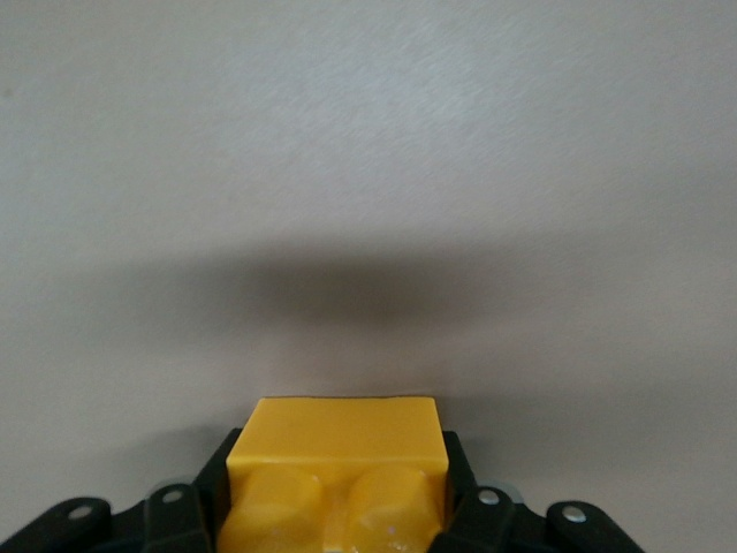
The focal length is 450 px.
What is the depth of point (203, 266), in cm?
14.8
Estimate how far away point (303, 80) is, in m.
0.14
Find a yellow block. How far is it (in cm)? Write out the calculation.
Location: (331, 475)
Edge pixels: (229, 475), (445, 475)
Apparent size = 445 - 229 = 216 px
Physical size ≈ 6.0 cm
Distance = focal length · physical size / apparent size = 450 · 6.0 / 216 = 12.5 cm
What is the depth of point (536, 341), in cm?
15.4
